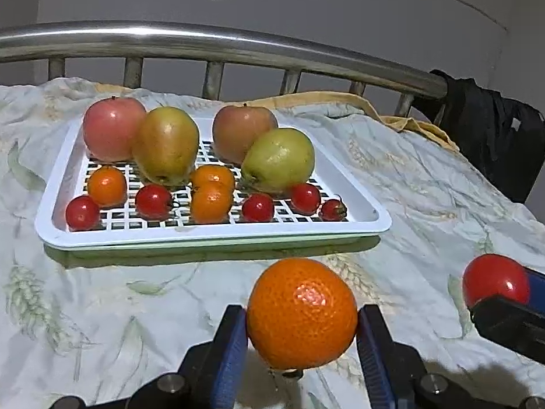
To have a horizontal scan of the image reach the cherry tomato at pixel (x=488, y=274) only after the orange at pixel (x=301, y=308), should it begin at the left or right edge?
a: left b: right
Answer: a
Starting from the middle of the photo, should the arm slide left or right to avoid the cherry tomato at pixel (x=488, y=274)?
a: right b: left
Answer: b
